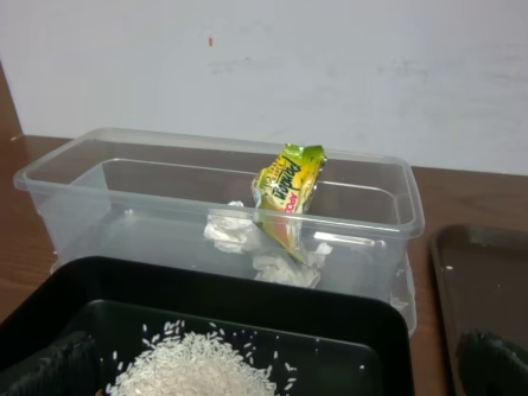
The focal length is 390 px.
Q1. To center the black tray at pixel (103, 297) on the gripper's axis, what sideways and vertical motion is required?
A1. Left by 5.9 in / down by 5.5 in.

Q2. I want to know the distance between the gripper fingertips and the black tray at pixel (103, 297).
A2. Approximately 11.2 in.

